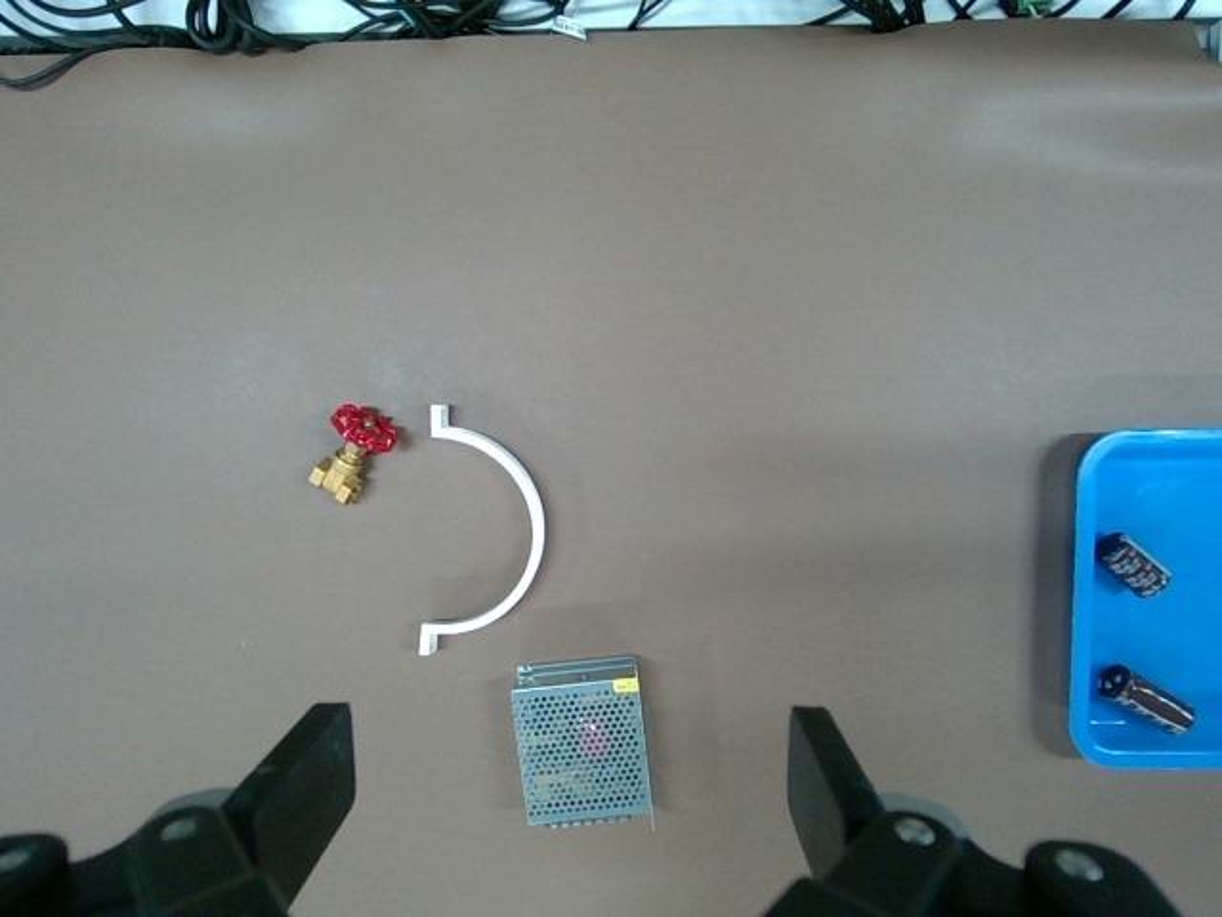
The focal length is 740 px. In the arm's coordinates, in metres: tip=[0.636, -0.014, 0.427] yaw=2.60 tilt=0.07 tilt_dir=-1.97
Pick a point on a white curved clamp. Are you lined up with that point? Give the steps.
White curved clamp: pixel (440, 629)
Where the gripper would land: (611, 532)
Error right in the picture ≈ -0.135 m
Error up in the picture ≈ -0.072 m
Picture right, in the arm's axes = (cos(yaw), sin(yaw)) = (cos(2.60), sin(2.60)) = (-0.857, 0.516)
Picture up, in the arm's axes = (-sin(yaw), cos(yaw)) = (-0.516, -0.857)
Move = error right × picture right + error up × picture up = -0.135 × (-0.857, 0.516) + (-0.072) × (-0.516, -0.857) = (0.153, -0.008) m
Goal = tip + move = (0.636, -0.014) + (0.153, -0.008) = (0.789, -0.022) m
Distance to move = √(0.153² + (-0.008)²) = 0.153 m
Lined up (within 0.02 m)? 0.153 ≥ 0.02, so no
